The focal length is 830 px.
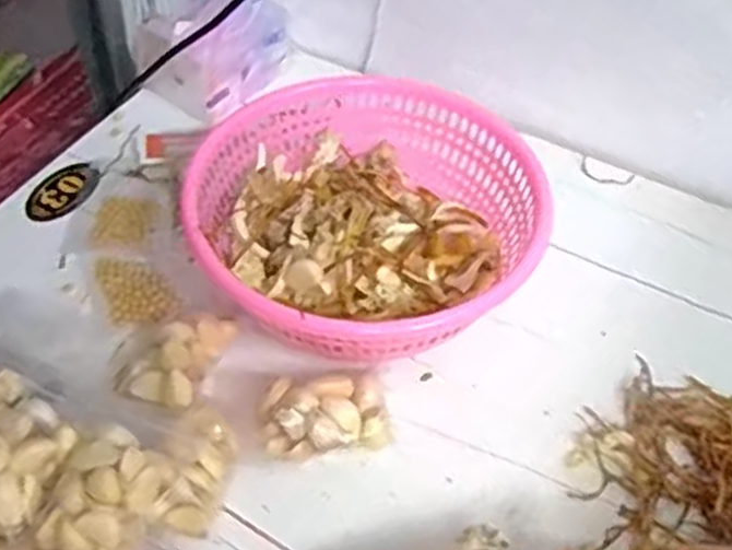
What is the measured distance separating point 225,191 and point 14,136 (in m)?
0.614

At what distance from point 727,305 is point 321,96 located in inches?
13.72

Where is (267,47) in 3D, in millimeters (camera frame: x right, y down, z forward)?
(-92, -211, 772)

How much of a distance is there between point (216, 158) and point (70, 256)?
147 mm

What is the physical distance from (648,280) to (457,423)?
0.208 metres

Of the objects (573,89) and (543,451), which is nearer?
(543,451)

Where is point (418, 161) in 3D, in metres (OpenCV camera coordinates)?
(0.043, -0.094, 0.699)

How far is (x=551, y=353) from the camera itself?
60.9 cm

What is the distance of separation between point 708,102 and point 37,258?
0.540 meters

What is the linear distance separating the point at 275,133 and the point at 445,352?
0.717ft

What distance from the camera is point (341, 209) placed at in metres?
0.644

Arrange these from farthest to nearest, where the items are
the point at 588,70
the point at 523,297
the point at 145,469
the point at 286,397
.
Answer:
the point at 588,70 → the point at 523,297 → the point at 286,397 → the point at 145,469

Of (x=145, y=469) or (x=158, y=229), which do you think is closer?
(x=145, y=469)

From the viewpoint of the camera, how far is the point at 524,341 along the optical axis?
2.012 feet

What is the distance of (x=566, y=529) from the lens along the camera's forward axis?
523mm

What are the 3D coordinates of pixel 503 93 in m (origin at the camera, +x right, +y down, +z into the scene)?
(0.123, -0.163, 0.765)

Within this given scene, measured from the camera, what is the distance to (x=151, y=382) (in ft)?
1.786

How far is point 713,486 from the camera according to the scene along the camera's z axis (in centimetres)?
53.0

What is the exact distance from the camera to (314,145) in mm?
679

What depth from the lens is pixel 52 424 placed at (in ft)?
1.626

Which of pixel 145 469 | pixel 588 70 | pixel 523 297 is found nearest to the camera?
pixel 145 469

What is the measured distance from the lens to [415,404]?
0.576 m

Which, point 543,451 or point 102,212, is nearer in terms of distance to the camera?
point 543,451
